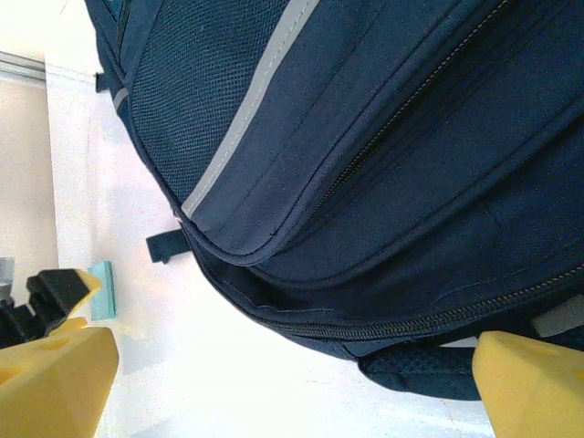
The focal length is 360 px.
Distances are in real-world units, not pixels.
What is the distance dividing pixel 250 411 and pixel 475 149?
0.871ft

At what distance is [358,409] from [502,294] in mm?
148

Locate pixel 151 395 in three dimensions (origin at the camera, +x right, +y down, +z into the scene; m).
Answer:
(-0.160, 0.206, 0.410)

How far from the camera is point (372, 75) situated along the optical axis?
123 millimetres

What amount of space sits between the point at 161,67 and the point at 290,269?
137mm

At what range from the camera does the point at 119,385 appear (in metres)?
0.472

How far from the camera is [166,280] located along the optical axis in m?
0.382

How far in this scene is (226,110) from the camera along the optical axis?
0.178 m

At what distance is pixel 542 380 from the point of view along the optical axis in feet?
0.229

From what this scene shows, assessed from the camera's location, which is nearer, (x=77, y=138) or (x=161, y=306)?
(x=161, y=306)

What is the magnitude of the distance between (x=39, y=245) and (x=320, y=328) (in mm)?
731

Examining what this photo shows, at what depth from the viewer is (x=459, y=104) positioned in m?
0.130

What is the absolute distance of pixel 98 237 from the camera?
513 millimetres

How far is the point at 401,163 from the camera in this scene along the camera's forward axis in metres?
0.146

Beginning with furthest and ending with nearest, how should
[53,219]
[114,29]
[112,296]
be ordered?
[53,219] → [112,296] → [114,29]

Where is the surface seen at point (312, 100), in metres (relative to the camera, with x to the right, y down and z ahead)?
(0.009, -0.045, 0.139)

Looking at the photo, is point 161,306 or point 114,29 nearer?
point 114,29

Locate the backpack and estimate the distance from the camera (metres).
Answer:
[383,164], 0.149 metres
